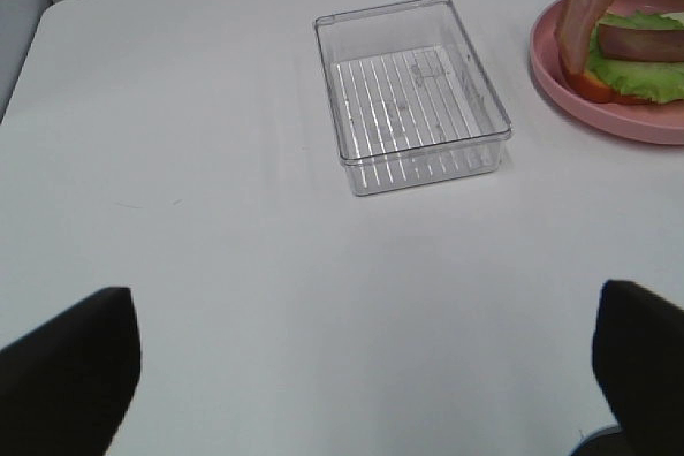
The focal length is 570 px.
lateral move to align with the pink plate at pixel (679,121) (cm): right by 27
gripper approach offset of the pink plate (cm): 36
